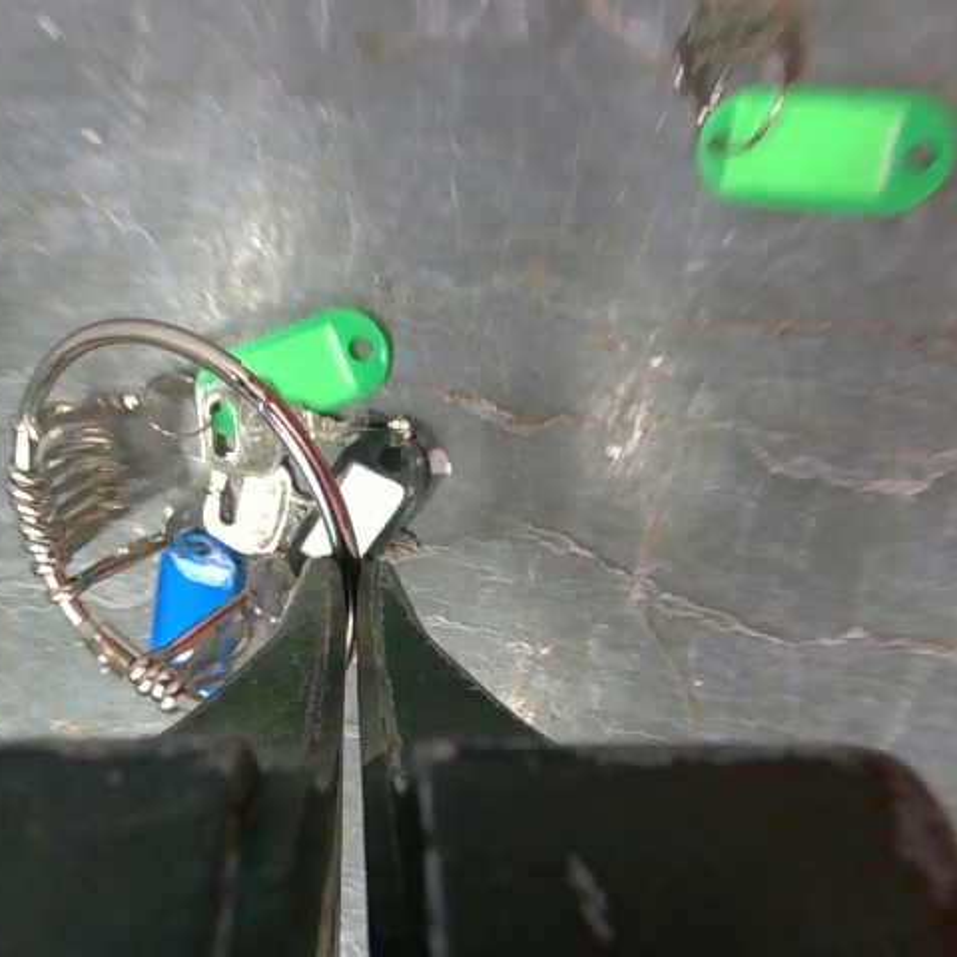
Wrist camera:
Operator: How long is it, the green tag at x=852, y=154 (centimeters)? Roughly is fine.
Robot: End to end, the green tag at x=852, y=154 spans about 5 cm.
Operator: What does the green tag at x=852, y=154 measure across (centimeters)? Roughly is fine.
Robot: The span of the green tag at x=852, y=154 from edge to edge is 2 cm.
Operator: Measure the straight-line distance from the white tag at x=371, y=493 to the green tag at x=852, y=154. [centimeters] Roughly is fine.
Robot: The distance from the white tag at x=371, y=493 to the green tag at x=852, y=154 is 12 cm.
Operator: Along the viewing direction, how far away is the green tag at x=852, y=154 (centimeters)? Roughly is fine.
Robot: Measured from the camera, the green tag at x=852, y=154 is 17 cm away.
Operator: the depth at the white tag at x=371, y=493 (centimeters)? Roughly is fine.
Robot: The range from the camera to the white tag at x=371, y=493 is 20 cm.
